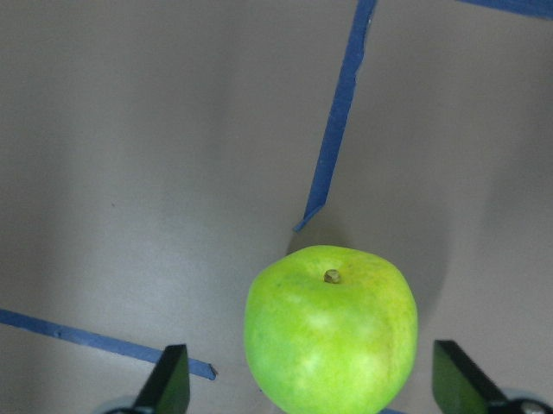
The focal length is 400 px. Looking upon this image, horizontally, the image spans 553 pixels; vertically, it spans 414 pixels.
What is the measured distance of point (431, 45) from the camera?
0.669ft

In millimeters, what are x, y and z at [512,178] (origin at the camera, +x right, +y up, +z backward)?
(123, 15, -211)

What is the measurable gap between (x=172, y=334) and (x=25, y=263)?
102mm

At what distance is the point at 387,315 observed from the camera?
163mm

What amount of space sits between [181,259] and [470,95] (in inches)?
7.15

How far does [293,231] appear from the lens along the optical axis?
22.7cm

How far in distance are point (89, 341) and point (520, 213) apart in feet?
0.87

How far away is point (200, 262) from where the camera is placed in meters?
0.24

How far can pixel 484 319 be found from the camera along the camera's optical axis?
22.5 centimetres

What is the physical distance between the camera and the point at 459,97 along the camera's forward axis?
20.7 centimetres

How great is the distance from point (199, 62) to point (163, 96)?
1.06 inches

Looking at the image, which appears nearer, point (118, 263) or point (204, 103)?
point (204, 103)

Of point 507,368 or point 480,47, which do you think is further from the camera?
point 507,368

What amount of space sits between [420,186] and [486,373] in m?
0.12

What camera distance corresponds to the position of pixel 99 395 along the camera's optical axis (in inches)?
10.23

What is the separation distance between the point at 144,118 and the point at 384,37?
136 millimetres

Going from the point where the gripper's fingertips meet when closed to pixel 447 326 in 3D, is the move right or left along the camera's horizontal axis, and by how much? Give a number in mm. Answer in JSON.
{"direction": "right", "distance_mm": 84}

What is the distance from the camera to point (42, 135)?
233mm

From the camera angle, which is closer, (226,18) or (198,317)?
(226,18)

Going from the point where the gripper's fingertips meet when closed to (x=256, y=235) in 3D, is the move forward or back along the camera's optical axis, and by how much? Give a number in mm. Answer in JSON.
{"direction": "forward", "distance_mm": 70}

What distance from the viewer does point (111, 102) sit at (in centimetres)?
22.6

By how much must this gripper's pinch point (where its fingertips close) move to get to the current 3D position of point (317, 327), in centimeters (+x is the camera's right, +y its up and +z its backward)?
(0.4, 0.9, -0.2)

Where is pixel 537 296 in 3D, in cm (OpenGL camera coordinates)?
(14.3, -4.9, -22.0)

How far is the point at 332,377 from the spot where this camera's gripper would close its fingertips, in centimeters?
1.4

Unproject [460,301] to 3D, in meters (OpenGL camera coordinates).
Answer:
(0.102, -0.053, -0.225)
